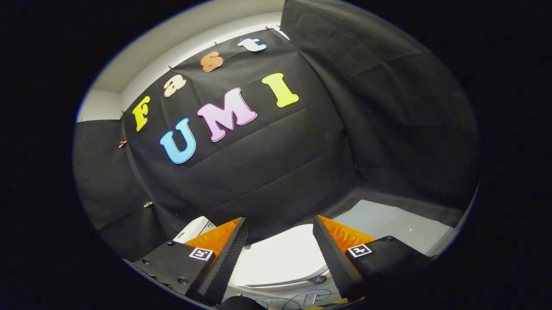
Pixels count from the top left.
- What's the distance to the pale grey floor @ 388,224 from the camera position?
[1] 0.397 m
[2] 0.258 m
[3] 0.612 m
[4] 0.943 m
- 3
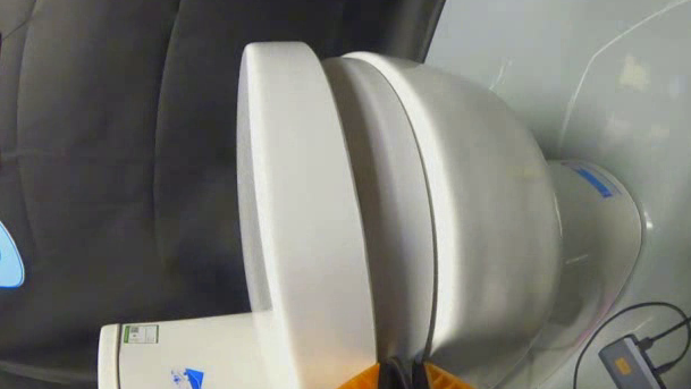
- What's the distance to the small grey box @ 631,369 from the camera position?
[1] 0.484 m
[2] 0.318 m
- 2
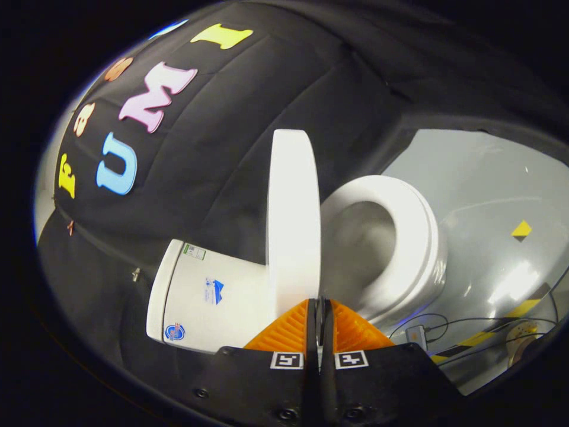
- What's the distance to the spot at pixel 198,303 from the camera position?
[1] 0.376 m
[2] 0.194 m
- 1
